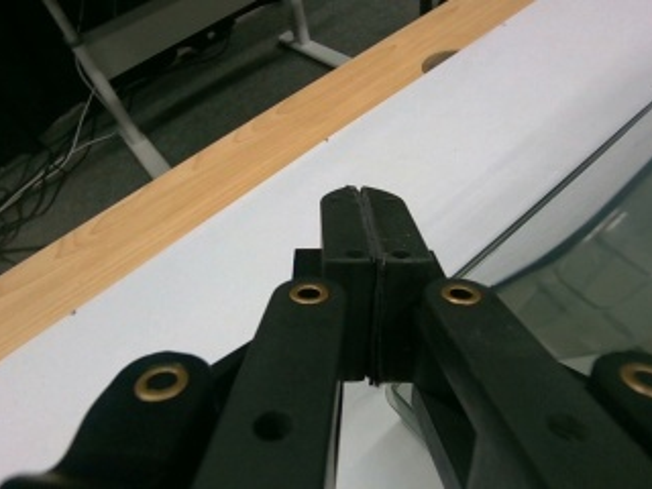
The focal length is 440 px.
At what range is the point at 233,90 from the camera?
1.705m

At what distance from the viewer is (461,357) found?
0.064 metres

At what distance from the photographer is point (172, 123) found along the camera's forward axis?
1635 mm

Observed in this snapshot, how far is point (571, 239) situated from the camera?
0.231m

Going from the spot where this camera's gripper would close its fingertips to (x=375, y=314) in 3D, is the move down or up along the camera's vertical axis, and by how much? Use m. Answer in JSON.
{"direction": "down", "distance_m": 0.019}

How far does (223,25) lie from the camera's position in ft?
6.384

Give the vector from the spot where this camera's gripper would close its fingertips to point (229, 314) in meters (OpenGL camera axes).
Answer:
(-0.059, -0.043, -0.136)

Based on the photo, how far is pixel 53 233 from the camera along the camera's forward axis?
53.78 inches

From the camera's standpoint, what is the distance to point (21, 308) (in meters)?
0.302

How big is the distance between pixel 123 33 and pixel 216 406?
162.2cm

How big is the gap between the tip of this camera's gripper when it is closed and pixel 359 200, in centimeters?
1.6

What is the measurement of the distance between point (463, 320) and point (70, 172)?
1.773 meters

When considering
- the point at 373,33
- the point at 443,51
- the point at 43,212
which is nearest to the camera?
the point at 443,51

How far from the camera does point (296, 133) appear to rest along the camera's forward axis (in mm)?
370

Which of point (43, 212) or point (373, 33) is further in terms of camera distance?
point (373, 33)

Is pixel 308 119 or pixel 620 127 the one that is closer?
pixel 620 127

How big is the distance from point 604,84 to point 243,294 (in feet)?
0.942

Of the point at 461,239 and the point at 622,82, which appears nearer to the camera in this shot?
the point at 461,239

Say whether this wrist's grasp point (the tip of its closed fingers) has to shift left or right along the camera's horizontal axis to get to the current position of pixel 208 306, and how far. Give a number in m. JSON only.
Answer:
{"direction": "left", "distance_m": 0.072}

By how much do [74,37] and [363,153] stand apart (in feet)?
4.326

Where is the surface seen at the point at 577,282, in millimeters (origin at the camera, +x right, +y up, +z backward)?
(123, -19, -215)

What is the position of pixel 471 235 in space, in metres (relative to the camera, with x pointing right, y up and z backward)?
(0.082, 0.005, -0.247)

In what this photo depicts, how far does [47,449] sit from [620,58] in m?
0.440

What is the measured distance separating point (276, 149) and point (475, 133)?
15.6cm

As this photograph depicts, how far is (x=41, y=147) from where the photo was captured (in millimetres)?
1679

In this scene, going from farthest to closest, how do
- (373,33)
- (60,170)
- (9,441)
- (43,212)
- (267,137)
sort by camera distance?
(373,33) > (60,170) > (43,212) > (267,137) > (9,441)

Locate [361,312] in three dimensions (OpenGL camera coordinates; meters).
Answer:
(0.007, -0.014, -0.090)
